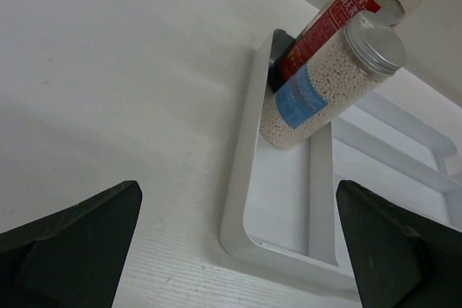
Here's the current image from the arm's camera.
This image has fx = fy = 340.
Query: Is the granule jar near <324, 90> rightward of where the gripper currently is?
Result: yes
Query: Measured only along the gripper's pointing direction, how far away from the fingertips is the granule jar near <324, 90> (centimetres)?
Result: around 14.6 centimetres
